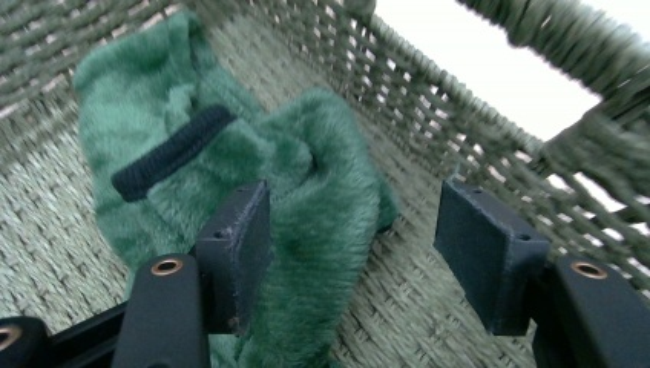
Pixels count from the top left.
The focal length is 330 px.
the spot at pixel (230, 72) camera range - 21 centimeters
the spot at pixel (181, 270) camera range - 7 centimeters
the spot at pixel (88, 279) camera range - 18 centimeters
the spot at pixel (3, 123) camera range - 21 centimeters
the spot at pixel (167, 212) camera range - 14 centimeters
